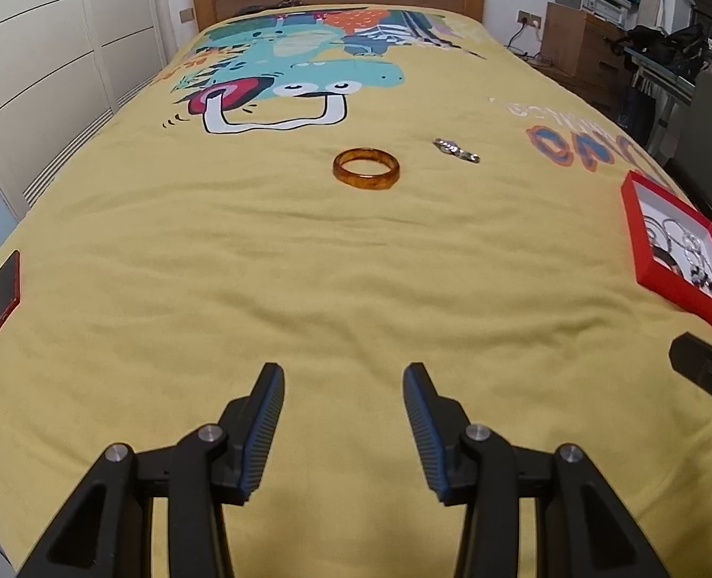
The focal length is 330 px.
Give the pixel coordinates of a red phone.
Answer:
(7, 290)

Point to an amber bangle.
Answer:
(366,167)

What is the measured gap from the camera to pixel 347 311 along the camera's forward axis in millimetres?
249

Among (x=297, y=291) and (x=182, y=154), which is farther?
(x=182, y=154)

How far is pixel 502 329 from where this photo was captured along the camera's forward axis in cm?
23.4

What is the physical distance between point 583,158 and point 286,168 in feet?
1.49

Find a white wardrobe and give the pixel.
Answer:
(46, 60)

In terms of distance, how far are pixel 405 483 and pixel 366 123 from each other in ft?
1.42

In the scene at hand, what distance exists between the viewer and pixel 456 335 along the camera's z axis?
0.767ft

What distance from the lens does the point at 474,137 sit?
0.41 meters

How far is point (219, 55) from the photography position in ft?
2.73

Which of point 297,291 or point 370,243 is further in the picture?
point 370,243

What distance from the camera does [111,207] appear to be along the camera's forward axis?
34.7cm

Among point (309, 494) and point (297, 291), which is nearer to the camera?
point (309, 494)

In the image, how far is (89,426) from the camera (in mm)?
182

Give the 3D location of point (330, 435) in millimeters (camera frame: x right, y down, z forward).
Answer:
(-16, 95, 196)

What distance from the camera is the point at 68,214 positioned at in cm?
35.9

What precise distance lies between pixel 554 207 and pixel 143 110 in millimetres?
861

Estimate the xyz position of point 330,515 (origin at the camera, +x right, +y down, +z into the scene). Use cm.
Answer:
(-1.4, 13.7, 16.3)

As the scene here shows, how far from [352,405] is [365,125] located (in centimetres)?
37.3

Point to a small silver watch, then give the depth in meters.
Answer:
[456, 149], 0.385 meters
